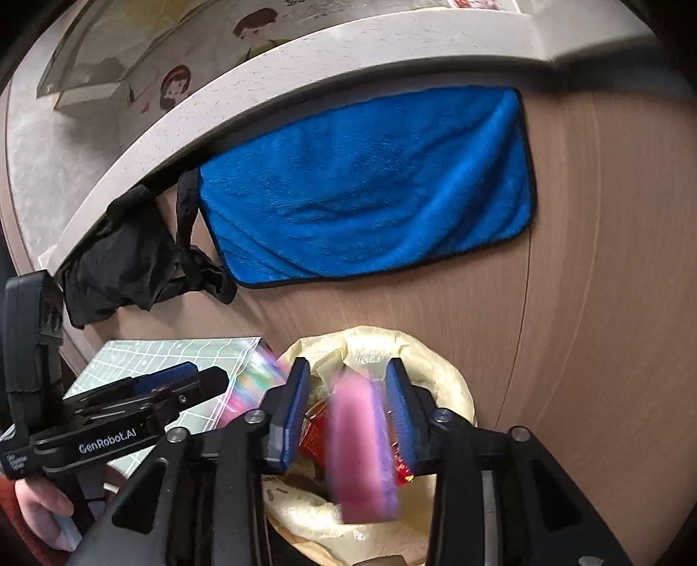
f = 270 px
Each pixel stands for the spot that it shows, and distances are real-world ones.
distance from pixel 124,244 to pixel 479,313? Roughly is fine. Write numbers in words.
fifty-two centimetres
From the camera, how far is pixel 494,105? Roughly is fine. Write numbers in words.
sixteen centimetres
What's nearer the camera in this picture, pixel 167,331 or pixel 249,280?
pixel 249,280
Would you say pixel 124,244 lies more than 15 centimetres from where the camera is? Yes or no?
yes
